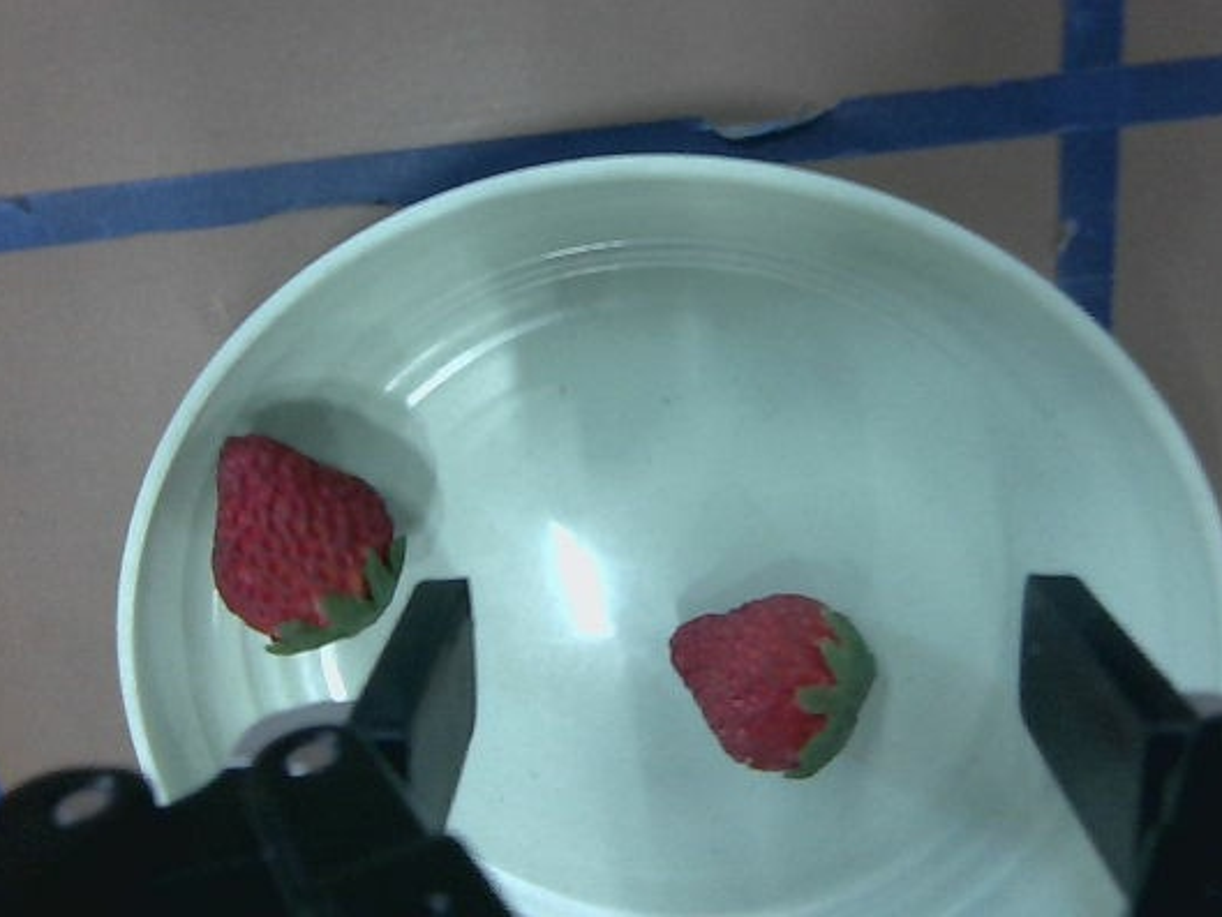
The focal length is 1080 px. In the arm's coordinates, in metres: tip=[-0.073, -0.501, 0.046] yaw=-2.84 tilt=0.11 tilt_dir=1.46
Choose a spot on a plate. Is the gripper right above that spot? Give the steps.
Plate: at (643, 396)
Going straight down, the gripper lands at: (746, 501)
Gap right in the picture ≈ -0.019 m
Gap up in the picture ≈ 0.020 m
Picture right, in the arm's axes = (cos(yaw), sin(yaw)) = (cos(-2.84), sin(-2.84)) = (-0.955, -0.297)
Picture up, in the arm's axes = (-sin(yaw), cos(yaw)) = (0.297, -0.955)
Move = gap right × picture right + gap up × picture up = -0.019 × (-0.955, -0.297) + 0.020 × (0.297, -0.955) = (0.024, -0.013) m
Goal = tip + move = (-0.073, -0.501) + (0.024, -0.013) = (-0.049, -0.514) m
Length of the move = √(0.024² + (-0.013)²) = 0.027 m
Lined up (within 0.02 m)? 0.027 ≥ 0.02, so no
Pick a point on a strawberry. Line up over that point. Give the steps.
Strawberry: at (306, 560)
Going straight down, the gripper lands at: (746, 501)
Gap right in the picture ≈ -0.075 m
Gap up in the picture ≈ -0.003 m
Picture right, in the arm's axes = (cos(yaw), sin(yaw)) = (cos(-2.84), sin(-2.84)) = (-0.955, -0.297)
Picture up, in the arm's axes = (-sin(yaw), cos(yaw)) = (0.297, -0.955)
Move = gap right × picture right + gap up × picture up = -0.075 × (-0.955, -0.297) + (-0.003) × (0.297, -0.955) = (0.071, 0.025) m
Goal = tip + move = (-0.073, -0.501) + (0.071, 0.025) = (-0.002, -0.476) m
Length of the move = √(0.071² + 0.025²) = 0.075 m
Lined up before the move (within 0.02 m)? 0.075 ≥ 0.02, so no
